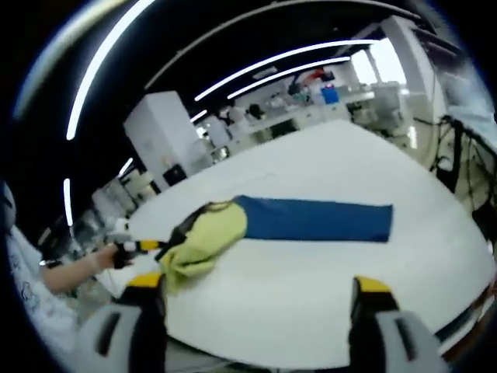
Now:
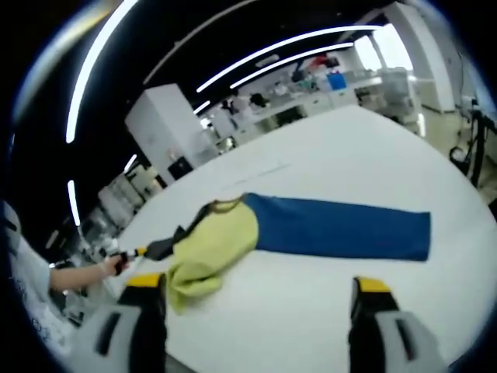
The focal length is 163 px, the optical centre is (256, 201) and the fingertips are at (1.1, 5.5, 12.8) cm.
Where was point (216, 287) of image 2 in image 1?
[210, 268]
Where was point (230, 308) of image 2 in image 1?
[224, 286]
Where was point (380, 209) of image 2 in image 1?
[349, 204]
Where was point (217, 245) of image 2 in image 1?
[211, 235]
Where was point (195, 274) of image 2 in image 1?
[192, 258]
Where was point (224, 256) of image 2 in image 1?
[218, 243]
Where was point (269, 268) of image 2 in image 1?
[255, 251]
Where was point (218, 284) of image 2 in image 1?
[212, 265]
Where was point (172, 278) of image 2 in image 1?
[171, 260]
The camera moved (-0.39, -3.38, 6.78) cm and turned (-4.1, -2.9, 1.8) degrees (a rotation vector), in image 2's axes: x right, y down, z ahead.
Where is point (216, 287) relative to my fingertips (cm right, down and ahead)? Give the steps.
In image 1: (210, 268)
Lens distortion: too large to triangulate
Estimated depth ≈ 26.3 cm
Right of the camera ≈ -7.3 cm
Down from the camera ≈ 15.9 cm
Offset = (right, down, depth) - fingertips = (-7.3, 15.9, 26.3) - (1.1, 5.5, 12.8) = (-8.4, 10.4, 13.5) cm
Would closing now pinch that exact spot? no
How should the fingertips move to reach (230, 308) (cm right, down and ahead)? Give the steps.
In image 1: (224, 286)
Lens distortion: too large to triangulate
Estimated depth ≈ 22.2 cm
Right of the camera ≈ -4.2 cm
Down from the camera ≈ 17.6 cm
Offset = (right, down, depth) - fingertips = (-4.2, 17.6, 22.2) - (1.1, 5.5, 12.8) = (-5.3, 12.1, 9.4) cm
Would closing now pinch that exact spot? no
